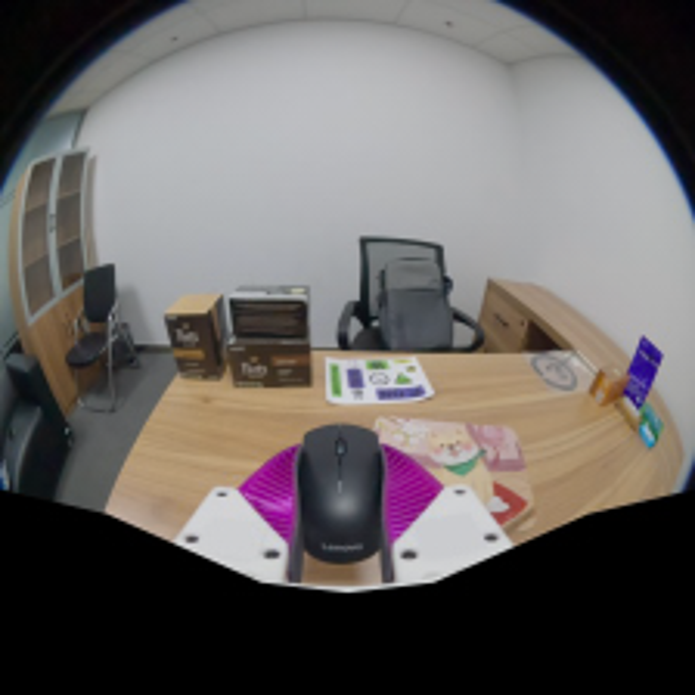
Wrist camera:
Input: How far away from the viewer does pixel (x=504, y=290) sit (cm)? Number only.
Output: 115.7
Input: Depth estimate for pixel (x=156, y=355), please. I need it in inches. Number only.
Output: 69.6
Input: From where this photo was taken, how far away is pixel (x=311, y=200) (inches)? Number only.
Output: 53.6
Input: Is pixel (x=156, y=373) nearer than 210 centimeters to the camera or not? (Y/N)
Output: Y
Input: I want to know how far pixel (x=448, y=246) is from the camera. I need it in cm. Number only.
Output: 151.9
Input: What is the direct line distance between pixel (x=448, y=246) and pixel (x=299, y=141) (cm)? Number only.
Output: 109.1
